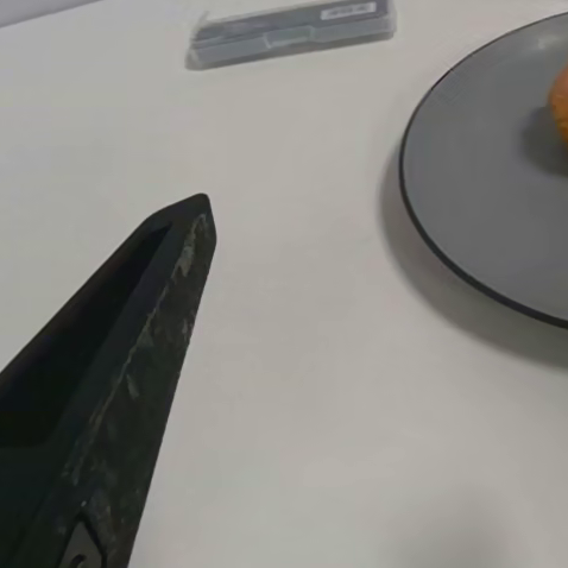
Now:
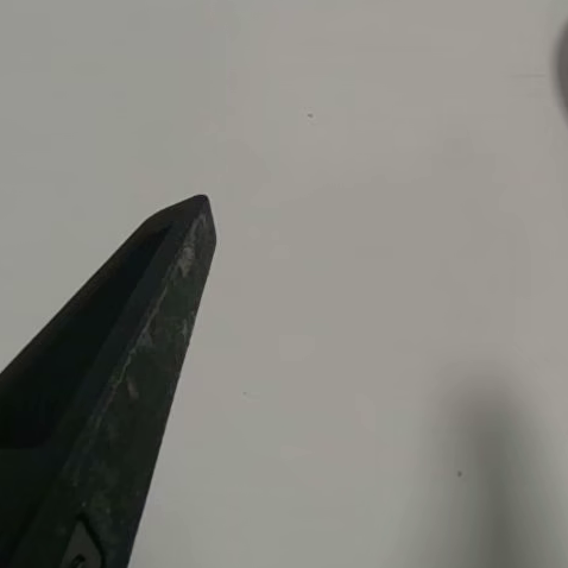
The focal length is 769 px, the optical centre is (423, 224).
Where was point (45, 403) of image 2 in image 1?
on the gripper
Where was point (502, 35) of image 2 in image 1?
[328, 204]
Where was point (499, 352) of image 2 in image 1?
[390, 540]
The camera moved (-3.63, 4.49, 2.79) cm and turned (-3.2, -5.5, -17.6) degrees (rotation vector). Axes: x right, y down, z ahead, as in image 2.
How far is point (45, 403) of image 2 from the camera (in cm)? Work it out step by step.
Match in image 1: it moves with the camera, so can't triangulate
Depth by eye ≈ 8.1 cm
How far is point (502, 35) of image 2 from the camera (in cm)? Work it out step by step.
Match in image 1: (328, 204)
Lens distortion: small
Corrected for the turn = (328, 204) rotated by (3.2, 5.5, 17.6) degrees = (418, 145)
Shift in y = 145 − 35 = 110 px
Pixels from centre = 145 − 224 = -79 px
Depth = (focal length × move down − pixels from centre × move ahead) / shift = (769 × 4.49 − (-79) × 2.79) / 110 = (3452.81 − (-220.41)) / 110 = 3673.22 / 110 = 33.4 cm
